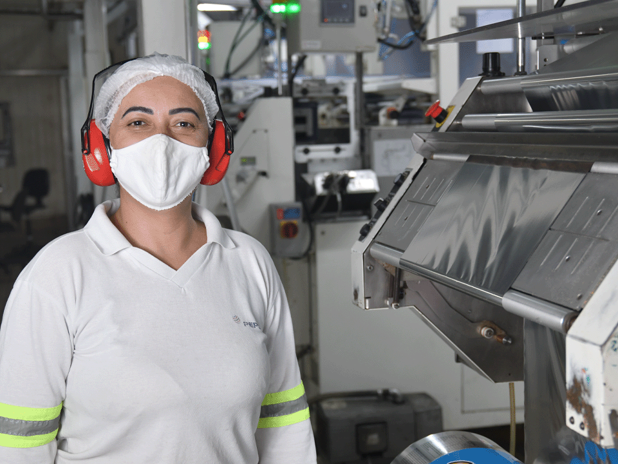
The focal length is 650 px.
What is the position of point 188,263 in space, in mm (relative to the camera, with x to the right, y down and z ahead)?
(-215, 57, 1143)

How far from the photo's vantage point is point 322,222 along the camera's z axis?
299 centimetres

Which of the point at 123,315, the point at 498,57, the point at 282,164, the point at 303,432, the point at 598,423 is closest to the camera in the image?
the point at 598,423

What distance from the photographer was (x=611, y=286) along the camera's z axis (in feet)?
2.95

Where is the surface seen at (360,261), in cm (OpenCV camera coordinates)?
(13, 7, 161)

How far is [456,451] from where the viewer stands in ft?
4.83

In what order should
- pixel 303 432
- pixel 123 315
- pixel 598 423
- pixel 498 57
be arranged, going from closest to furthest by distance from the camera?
pixel 598 423 < pixel 123 315 < pixel 303 432 < pixel 498 57

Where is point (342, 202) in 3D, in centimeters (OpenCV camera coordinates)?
(15, -13, 297)

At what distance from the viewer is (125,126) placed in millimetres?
1159

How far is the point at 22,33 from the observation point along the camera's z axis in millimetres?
8624

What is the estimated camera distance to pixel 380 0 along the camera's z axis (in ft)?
10.4

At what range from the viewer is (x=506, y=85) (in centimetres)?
147

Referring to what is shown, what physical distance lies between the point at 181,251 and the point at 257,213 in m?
1.79

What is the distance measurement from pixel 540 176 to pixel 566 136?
9cm

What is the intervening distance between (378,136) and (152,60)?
1968 mm

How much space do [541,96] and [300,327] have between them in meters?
1.98

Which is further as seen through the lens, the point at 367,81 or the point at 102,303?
the point at 367,81

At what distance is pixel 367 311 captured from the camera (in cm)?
303

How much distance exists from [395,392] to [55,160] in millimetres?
7403

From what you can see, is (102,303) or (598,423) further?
(102,303)

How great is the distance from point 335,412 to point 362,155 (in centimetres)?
122

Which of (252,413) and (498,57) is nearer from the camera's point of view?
(252,413)

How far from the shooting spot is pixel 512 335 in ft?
5.68
